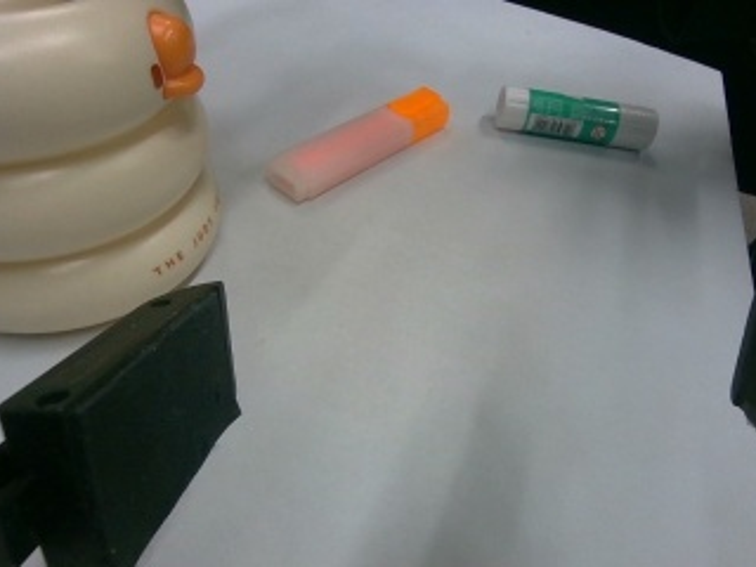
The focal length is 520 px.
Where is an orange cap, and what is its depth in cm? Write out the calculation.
Position in the image: (424, 112)
Opposite edges: (408, 94), (438, 131)
Apparent span = √((438 − 408)² + (131 − 94)²) = 48 px
Physical span ≈ 2.6 cm
Depth = focal length × physical span / apparent span = 520 × 2.6 / 48 = 28.2 cm
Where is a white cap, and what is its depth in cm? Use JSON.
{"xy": [513, 109], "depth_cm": 30.3}
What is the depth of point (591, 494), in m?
0.165
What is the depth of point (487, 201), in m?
0.263
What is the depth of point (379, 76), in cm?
33.4
